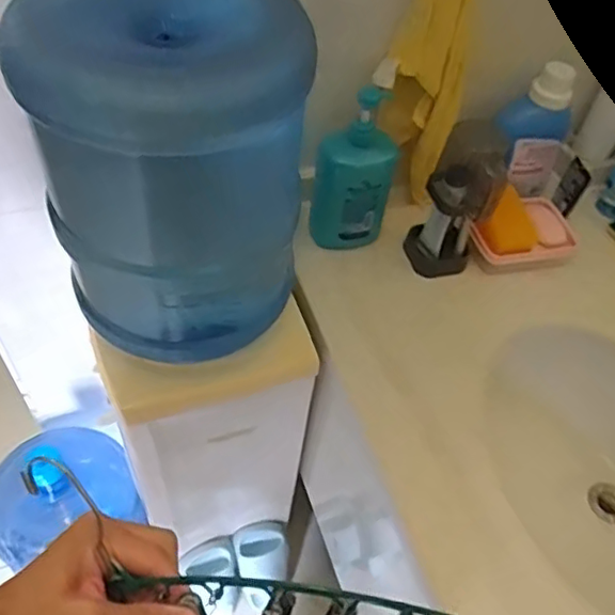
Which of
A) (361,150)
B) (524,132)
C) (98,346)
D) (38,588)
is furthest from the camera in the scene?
(524,132)

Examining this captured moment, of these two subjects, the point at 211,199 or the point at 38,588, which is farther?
the point at 211,199

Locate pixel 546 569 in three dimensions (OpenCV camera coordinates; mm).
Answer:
(401, 440, 1042)

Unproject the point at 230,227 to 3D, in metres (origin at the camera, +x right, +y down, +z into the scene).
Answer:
(-0.078, -0.080, 0.625)

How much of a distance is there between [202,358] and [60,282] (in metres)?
0.457

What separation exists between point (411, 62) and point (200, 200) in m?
0.357

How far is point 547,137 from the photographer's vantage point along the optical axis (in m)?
0.897

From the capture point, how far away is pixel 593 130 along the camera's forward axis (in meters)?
1.008

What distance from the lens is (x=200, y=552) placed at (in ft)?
3.792

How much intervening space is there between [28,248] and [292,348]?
1.574 feet

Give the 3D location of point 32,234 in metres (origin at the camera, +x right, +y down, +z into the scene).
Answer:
(-0.424, -0.113, 0.957)

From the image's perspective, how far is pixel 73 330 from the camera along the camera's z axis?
111.4cm

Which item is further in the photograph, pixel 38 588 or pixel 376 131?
pixel 376 131

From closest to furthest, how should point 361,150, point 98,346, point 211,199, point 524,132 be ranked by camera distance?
1. point 211,199
2. point 98,346
3. point 361,150
4. point 524,132

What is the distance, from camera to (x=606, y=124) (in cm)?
99.3

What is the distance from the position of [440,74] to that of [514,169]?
0.739ft

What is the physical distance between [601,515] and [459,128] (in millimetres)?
597

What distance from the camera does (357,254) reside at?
910mm

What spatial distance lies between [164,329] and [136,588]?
36.1 centimetres

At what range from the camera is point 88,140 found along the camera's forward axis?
1.626ft

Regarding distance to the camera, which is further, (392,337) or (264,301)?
(392,337)

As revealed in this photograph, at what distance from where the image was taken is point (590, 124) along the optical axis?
3.297ft

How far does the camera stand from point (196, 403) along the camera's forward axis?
0.774 meters
